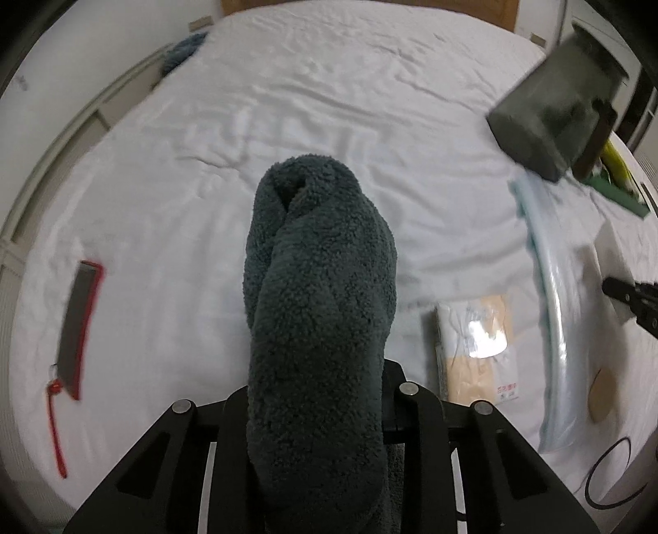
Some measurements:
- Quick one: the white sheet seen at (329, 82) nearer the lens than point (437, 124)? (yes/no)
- no
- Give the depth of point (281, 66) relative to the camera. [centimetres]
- 36.1 cm
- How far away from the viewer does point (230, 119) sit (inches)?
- 10.8 in
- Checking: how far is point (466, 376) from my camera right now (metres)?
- 0.131 m
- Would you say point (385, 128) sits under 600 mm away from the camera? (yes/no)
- yes
